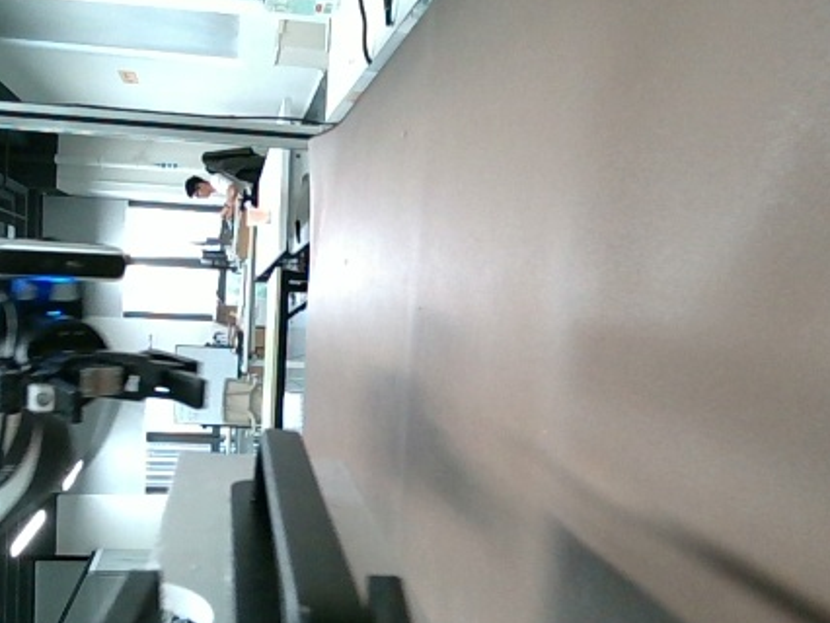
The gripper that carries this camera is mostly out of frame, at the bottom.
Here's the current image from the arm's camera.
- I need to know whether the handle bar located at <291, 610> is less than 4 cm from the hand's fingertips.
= yes
